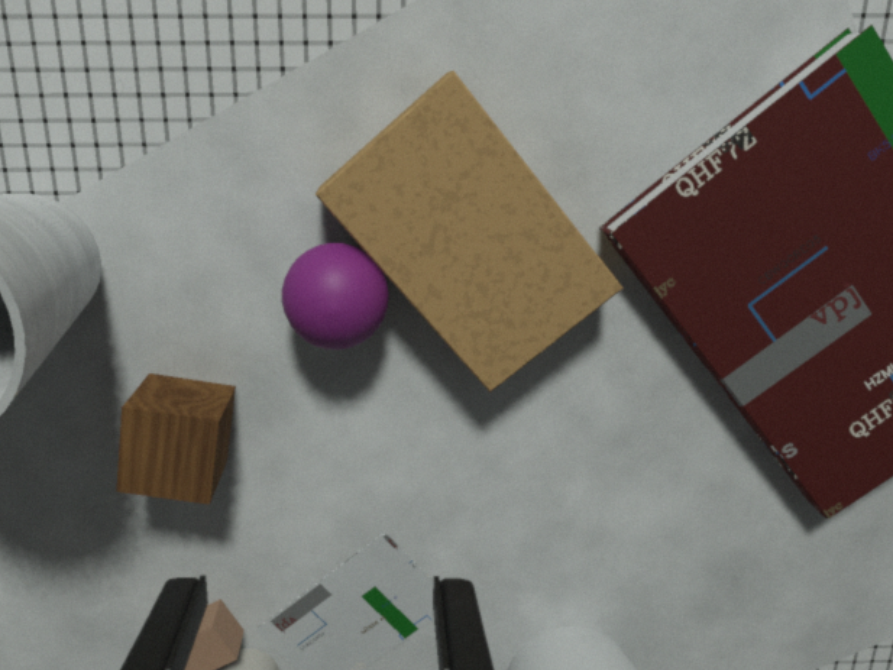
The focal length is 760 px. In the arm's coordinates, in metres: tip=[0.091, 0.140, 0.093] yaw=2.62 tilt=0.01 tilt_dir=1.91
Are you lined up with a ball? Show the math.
Ball: pixel (335, 295)
Going straight down, the gripper lands at: (351, 315)
Gap right in the image ≈ -0.006 m
Gap up in the image ≈ 0.008 m
Image right, in the arm's axes = (cos(yaw), sin(yaw)) = (cos(2.62), sin(2.62)) = (-0.867, 0.498)
Image up, in the arm's axes = (-sin(yaw), cos(yaw)) = (-0.498, -0.867)
Move = gap right · image right + gap up · image up = -0.006 · (-0.867, 0.498) + 0.008 · (-0.498, -0.867) = (0.001, -0.010) m
Target = tip + move = (0.091, 0.140) + (0.001, -0.010) = (0.092, 0.130) m
Distance to move = √(0.001² + (-0.010)²) = 0.010 m
Lined up (within 0.02 m)? 0.010 < 0.02, so yes
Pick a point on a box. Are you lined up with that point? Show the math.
Box: pixel (468, 233)
Going straight down, the gripper lands at: (351, 315)
Gap right in the image ≈ 0.044 m
Gap up in the image ≈ 0.030 m
Image right, in the arm's axes = (cos(yaw), sin(yaw)) = (cos(2.62), sin(2.62)) = (-0.867, 0.498)
Image up, in the arm's axes = (-sin(yaw), cos(yaw)) = (-0.498, -0.867)
Move = gap right · image right + gap up · image up = 0.044 · (-0.867, 0.498) + 0.030 · (-0.498, -0.867) = (-0.053, -0.004) m
Target = tip + move = (0.091, 0.140) + (-0.053, -0.004) = (0.038, 0.136) m
Distance to move = √((-0.053)² + (-0.004)²) = 0.053 m
Lined up (within 0.02 m)? 0.053 ≥ 0.02, so no
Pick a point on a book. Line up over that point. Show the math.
Book: pixel (831, 274)
Going straight down, the gripper lands at: (351, 315)
Gap right in the image ≈ 0.197 m
Gap up in the image ≈ 0.012 m
Image right, in the arm's axes = (cos(yaw), sin(yaw)) = (cos(2.62), sin(2.62)) = (-0.867, 0.498)
Image up, in the arm's axes = (-sin(yaw), cos(yaw)) = (-0.498, -0.867)
Move = gap right · image right + gap up · image up = 0.197 · (-0.867, 0.498) + 0.012 · (-0.498, -0.867) = (-0.177, 0.088) m
Target = tip + move = (0.091, 0.140) + (-0.177, 0.088) = (-0.086, 0.228) m
Distance to move = √((-0.177)² + 0.088²) = 0.198 m
Already lined up (within 0.02 m)? 0.198 ≥ 0.02, so no
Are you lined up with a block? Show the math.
Block: pixel (214, 643)
Going straight down, the gripper lands at: (351, 315)
Gap right in the image ≈ -0.066 m
Gap up in the image ≈ -0.167 m
Image right, in the arm's axes = (cos(yaw), sin(yaw)) = (cos(2.62), sin(2.62)) = (-0.867, 0.498)
Image up, in the arm's axes = (-sin(yaw), cos(yaw)) = (-0.498, -0.867)
Move = gap right · image right + gap up · image up = -0.066 · (-0.867, 0.498) + (-0.167) · (-0.498, -0.867) = (0.140, 0.112) m
Target = tip + move = (0.091, 0.140) + (0.140, 0.112) = (0.231, 0.252) m
Distance to move = √(0.140² + 0.112²) = 0.179 m
Lined up (within 0.02 m)? 0.179 ≥ 0.02, so no
